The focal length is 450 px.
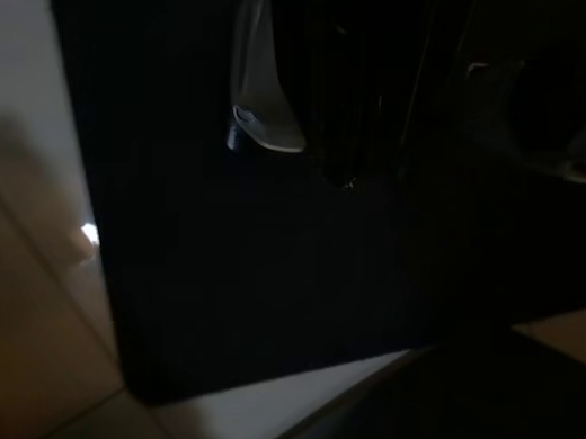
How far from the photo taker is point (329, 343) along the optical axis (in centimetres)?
62.1

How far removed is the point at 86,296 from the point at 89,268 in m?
0.04

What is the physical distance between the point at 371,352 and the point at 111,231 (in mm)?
390

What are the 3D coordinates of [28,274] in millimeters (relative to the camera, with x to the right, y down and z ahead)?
(-325, 68, 557)

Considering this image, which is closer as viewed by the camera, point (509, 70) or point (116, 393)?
point (509, 70)

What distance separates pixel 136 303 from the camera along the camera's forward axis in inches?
22.75

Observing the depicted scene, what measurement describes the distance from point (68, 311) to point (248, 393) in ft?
0.84

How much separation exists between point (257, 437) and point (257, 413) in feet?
0.11

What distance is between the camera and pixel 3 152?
0.55 m

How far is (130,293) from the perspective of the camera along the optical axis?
57.6 centimetres

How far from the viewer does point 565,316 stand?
75.7 cm

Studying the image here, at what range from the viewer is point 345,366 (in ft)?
2.05

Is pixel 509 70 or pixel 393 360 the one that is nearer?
pixel 509 70

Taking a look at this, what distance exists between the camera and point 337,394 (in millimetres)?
625

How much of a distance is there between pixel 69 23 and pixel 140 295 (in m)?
0.34

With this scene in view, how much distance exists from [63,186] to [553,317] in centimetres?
79.0

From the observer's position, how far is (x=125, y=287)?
575 millimetres

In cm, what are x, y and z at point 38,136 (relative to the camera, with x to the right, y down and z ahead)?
(-30.7, -10.0, 55.4)

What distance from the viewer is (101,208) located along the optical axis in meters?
0.57

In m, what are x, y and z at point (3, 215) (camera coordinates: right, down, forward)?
(-0.348, -0.004, 0.550)
